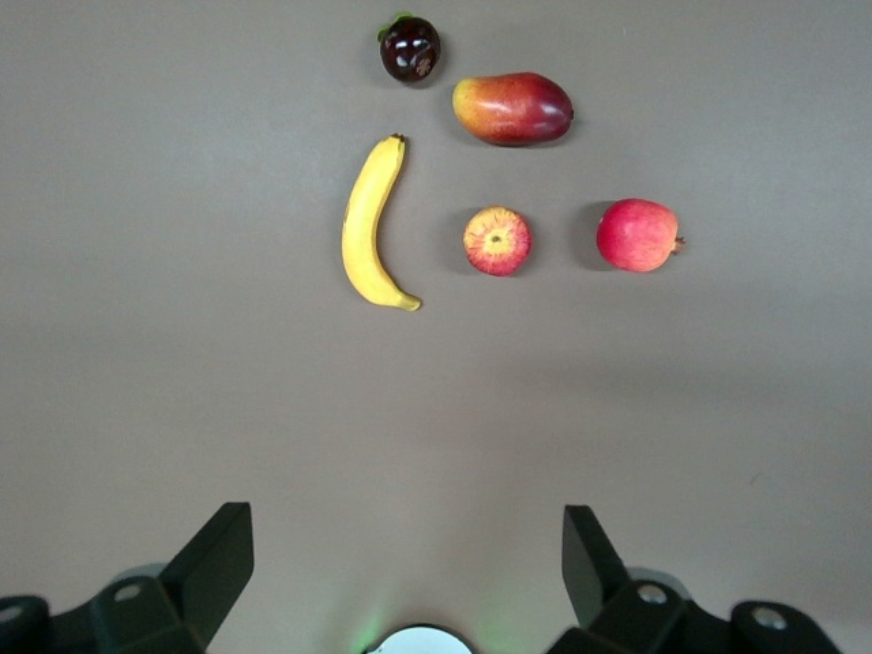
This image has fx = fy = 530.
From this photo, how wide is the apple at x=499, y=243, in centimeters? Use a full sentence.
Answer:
The apple at x=499, y=243 is roughly 6.8 centimeters across.
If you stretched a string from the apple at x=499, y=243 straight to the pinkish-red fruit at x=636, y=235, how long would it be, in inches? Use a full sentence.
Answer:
Going straight from the apple at x=499, y=243 to the pinkish-red fruit at x=636, y=235 covers 5.3 inches.
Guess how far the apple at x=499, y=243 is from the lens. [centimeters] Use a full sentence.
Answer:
The distance from the camera to the apple at x=499, y=243 is 53.7 centimeters.
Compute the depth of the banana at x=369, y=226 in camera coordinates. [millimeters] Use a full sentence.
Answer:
Along the camera's viewing axis, the banana at x=369, y=226 is 575 millimeters out.
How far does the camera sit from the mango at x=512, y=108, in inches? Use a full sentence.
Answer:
From the lens, the mango at x=512, y=108 is about 20.3 inches away.
